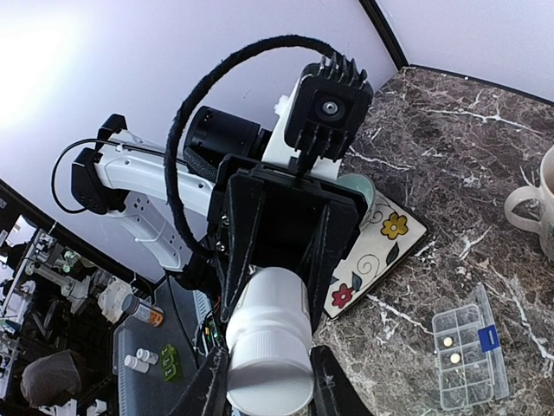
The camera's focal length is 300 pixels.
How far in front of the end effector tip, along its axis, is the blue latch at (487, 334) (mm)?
Approximately 86 millimeters.
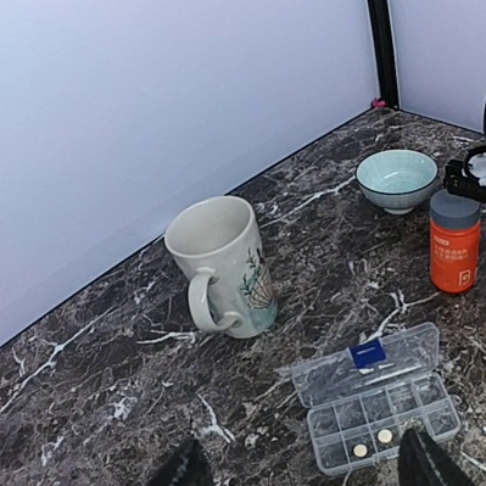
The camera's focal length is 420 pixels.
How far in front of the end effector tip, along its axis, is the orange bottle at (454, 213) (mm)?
Approximately 294 millimeters.
